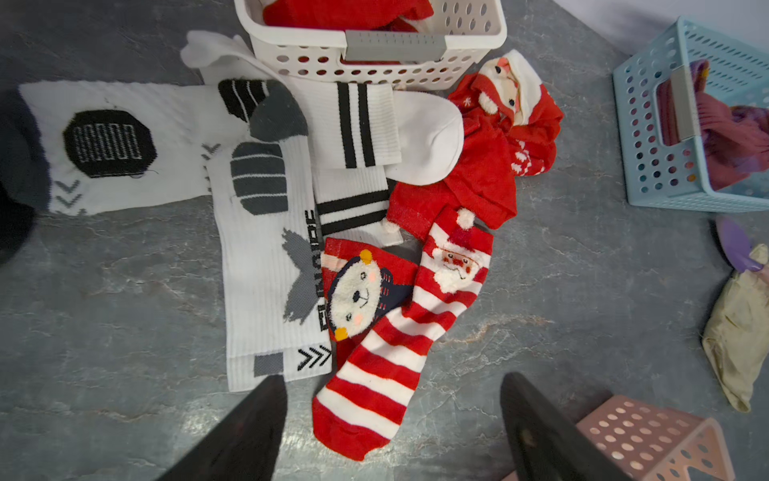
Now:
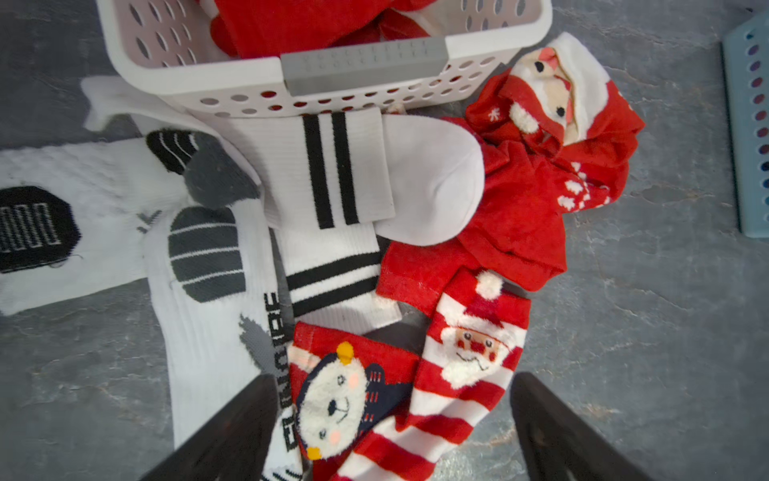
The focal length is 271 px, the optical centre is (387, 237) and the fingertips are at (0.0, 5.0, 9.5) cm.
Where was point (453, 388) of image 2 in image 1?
[441, 290]
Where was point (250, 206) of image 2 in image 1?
[299, 142]
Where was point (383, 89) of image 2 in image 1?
[397, 69]
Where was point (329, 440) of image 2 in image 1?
[353, 321]
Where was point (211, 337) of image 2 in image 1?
[259, 243]
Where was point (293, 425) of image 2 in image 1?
[325, 311]
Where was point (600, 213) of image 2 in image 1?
[539, 180]
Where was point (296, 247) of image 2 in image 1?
[326, 182]
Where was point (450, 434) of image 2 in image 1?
[441, 321]
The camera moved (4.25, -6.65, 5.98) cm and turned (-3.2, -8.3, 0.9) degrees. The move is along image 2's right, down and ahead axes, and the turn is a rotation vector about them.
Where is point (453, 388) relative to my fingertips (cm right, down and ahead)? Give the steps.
Match in image 1: (441, 290)
Lens distortion: small
Without the rotation = (441, 290) rotated by (3.2, 8.3, -0.9) degrees = (483, 275)
Disparity in y = 275 - 388 = -113 px
Pixels from centre = 275 - 237 = 38 px
Depth = (focal length * move down - pixels from centre * move ahead) / disparity = (271 * (-6.65) - 38 * 5.98) / (-113) = (-1802.15 - 227.24) / (-113) = -2029.39 / (-113) = 18.0 cm
Right of the camera: about 4.4 cm
Down from the camera: about 9.4 cm
Offset = (right, down, depth) - fingertips = (4.4, 9.4, 18.0) - (0.0, 5.0, 9.5) = (4.4, 4.4, 8.5) cm
Between the fingers? no
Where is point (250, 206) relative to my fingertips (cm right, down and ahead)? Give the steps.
Match in image 1: (299, 142)
Lens distortion: small
Without the rotation = (299, 142) rotated by (3.2, 8.3, -0.9) degrees = (338, 130)
Disparity in x = 338 - 250 = 88 px
Pixels from centre = 338 - 387 = -49 px
Depth = (focal length * move right - pixels from centre * move ahead) / disparity = (271 * 4.25 - (-49) * 5.98) / 88 = (1151.75 - (-293.02)) / 88 = 1444.77 / 88 = 16.4 cm
Right of the camera: about -8.4 cm
Down from the camera: about -1.7 cm
Offset = (right, down, depth) - fingertips = (-8.4, -1.7, 16.4) - (0.0, 5.0, 9.5) = (-8.4, -6.7, 6.9) cm
Between the fingers? no
